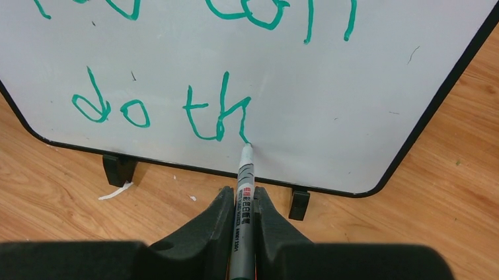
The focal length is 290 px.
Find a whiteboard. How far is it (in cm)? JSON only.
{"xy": [332, 69], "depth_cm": 16.2}
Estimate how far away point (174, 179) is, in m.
0.264
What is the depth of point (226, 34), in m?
0.155
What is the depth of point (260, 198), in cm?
12.4
